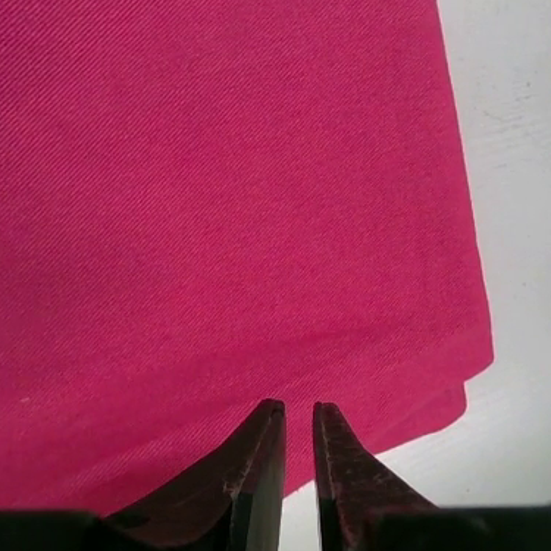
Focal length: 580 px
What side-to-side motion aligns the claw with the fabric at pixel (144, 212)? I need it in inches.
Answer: Left by 2.5 in.
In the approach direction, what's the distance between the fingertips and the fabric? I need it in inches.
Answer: 4.2 in.
